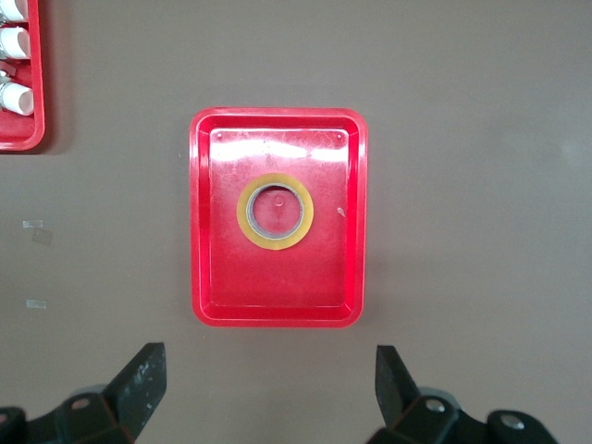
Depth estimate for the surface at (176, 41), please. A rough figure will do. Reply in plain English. Roughly 0.55 meters.
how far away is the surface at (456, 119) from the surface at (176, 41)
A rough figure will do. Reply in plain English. That's roughly 0.45 meters.
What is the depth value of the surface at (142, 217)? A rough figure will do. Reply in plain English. 0.57 meters from the camera.
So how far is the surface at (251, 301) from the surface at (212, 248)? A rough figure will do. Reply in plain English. Roughly 0.11 meters in a straight line.
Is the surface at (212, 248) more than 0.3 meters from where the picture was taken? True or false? True
